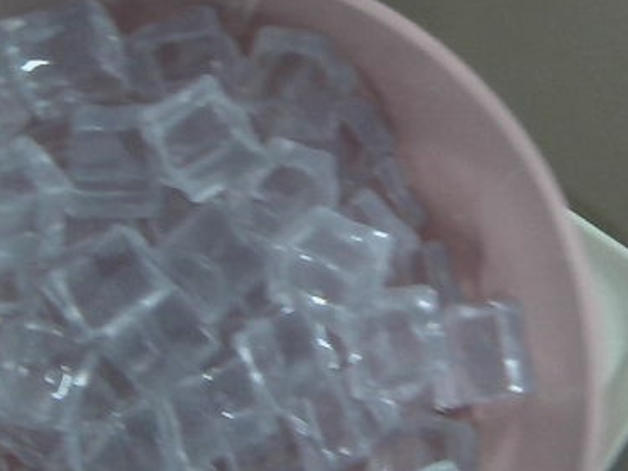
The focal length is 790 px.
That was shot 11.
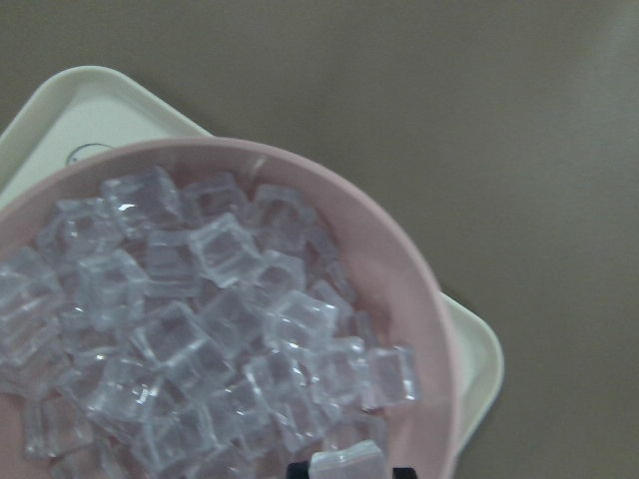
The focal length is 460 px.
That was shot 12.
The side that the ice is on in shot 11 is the left.
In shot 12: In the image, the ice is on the left.
